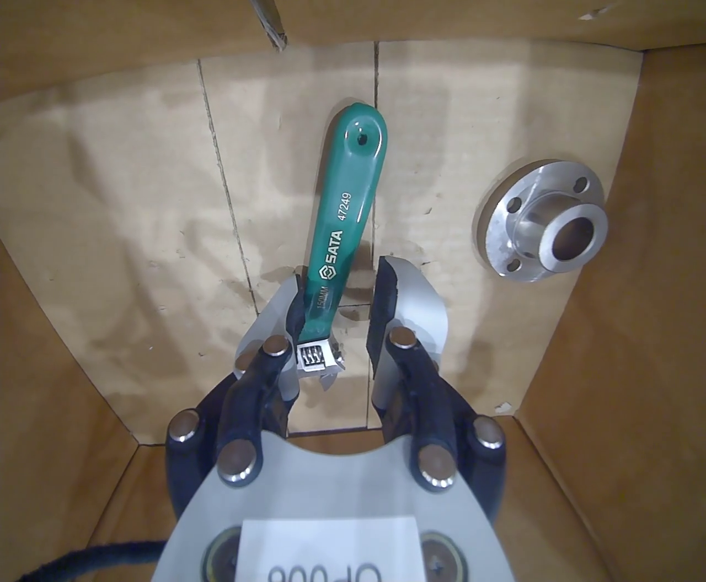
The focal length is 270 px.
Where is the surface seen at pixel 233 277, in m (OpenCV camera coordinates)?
(-0.053, -0.002, 0.128)

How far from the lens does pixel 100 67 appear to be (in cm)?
7.8

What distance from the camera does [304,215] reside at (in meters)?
0.115

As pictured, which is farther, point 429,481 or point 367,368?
point 367,368

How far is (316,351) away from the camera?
0.459 ft

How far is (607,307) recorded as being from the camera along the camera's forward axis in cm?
11.9

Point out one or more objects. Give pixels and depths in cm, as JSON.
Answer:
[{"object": "green-handled adjustable wrench", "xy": [345, 221], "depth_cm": 10.7}, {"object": "round metal flange", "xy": [546, 221], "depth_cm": 9.8}]

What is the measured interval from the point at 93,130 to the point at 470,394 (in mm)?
246

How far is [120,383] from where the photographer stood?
0.517ft

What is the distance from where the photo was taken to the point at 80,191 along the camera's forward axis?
0.104 metres

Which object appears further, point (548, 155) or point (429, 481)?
point (548, 155)

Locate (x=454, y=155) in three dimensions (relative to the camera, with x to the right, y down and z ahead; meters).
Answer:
(0.046, -0.052, 0.107)

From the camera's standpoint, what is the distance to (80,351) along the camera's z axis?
0.144m

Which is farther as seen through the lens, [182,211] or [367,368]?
[367,368]

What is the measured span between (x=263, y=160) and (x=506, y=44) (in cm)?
10.0

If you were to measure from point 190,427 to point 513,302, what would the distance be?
0.158 m

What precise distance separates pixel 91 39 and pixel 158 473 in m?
0.232

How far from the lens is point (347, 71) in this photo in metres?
0.091
